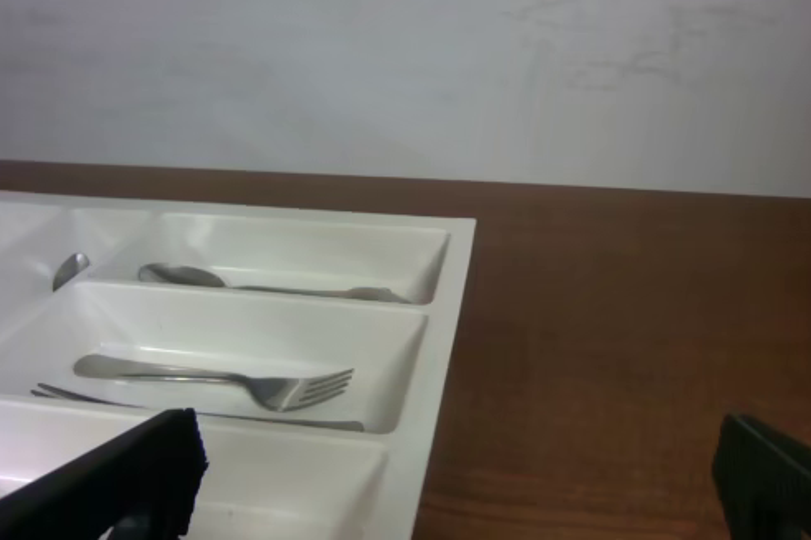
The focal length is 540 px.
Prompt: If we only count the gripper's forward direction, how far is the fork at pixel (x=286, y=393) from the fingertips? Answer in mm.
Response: 187

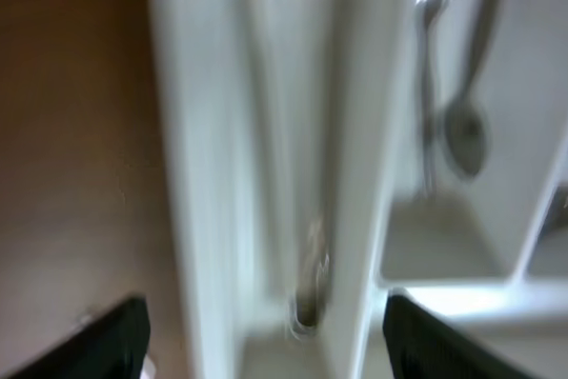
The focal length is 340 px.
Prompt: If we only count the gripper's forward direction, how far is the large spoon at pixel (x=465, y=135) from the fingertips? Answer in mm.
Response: 119

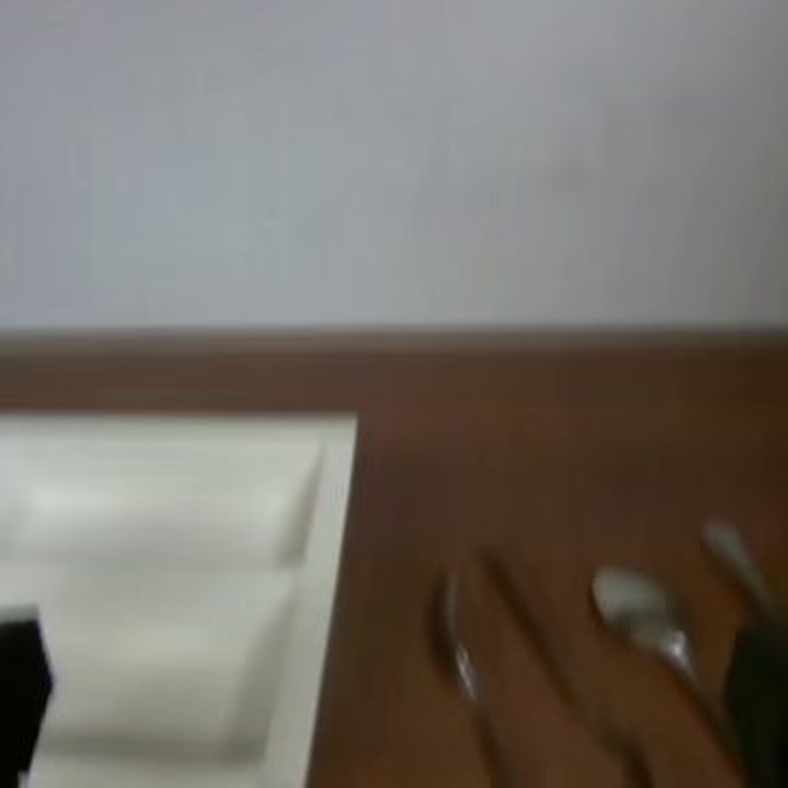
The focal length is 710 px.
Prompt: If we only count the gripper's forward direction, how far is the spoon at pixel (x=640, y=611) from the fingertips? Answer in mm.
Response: 232

